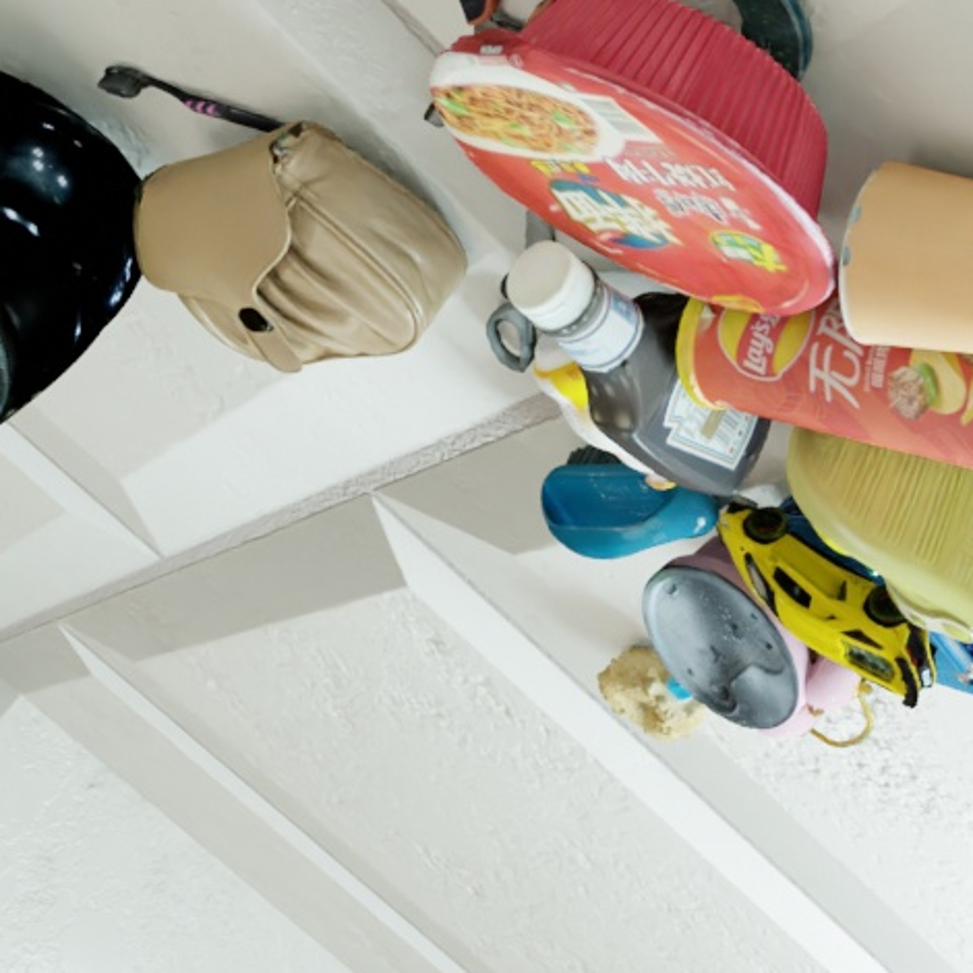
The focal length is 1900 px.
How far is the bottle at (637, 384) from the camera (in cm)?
93.0
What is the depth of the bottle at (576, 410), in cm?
103.4
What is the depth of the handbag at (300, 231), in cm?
109.2
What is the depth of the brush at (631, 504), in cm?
111.8
